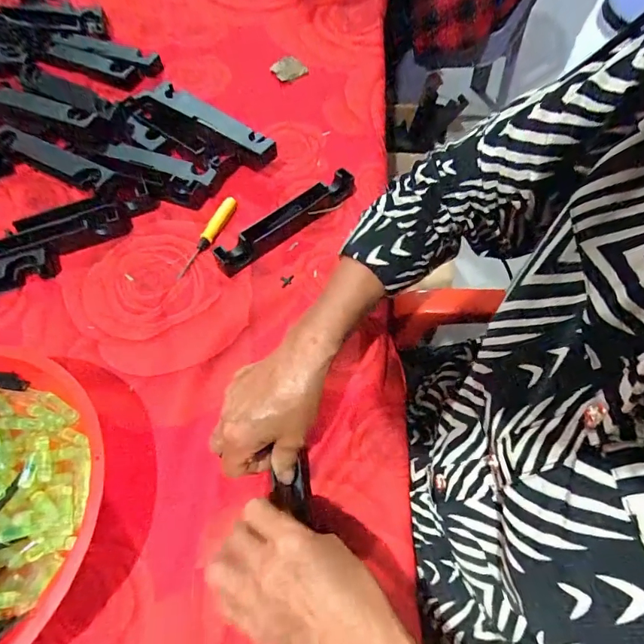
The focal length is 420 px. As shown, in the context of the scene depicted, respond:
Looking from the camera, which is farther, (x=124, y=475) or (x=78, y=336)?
(x=78, y=336)

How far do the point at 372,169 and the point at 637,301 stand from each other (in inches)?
17.06

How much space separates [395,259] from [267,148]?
296 millimetres

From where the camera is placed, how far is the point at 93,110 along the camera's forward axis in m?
0.555

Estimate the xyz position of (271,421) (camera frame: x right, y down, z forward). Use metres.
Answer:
(-0.036, 0.072, 0.304)

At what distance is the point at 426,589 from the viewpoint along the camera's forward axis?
357 millimetres

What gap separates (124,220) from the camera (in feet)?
1.678

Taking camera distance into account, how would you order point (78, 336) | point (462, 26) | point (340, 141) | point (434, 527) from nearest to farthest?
point (434, 527), point (78, 336), point (340, 141), point (462, 26)

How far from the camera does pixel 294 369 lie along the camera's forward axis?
30.1 centimetres

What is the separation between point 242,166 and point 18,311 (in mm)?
310

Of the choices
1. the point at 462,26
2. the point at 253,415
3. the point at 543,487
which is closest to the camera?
the point at 543,487

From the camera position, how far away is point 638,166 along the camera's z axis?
0.672ft

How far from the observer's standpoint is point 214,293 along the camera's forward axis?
1.521 ft

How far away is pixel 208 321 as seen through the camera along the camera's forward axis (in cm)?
43.8

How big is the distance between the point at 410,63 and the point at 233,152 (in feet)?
2.296

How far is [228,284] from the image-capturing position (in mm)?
479

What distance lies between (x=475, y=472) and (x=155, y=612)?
0.870 feet

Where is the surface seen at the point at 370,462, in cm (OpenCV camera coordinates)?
(4.3, 12.4, 37.2)

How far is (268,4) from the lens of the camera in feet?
2.575

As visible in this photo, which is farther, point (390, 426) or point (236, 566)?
point (390, 426)

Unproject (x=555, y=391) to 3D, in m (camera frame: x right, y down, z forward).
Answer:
(0.123, 0.037, 0.221)

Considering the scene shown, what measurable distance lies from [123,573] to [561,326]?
1.194ft

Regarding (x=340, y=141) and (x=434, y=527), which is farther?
(x=340, y=141)
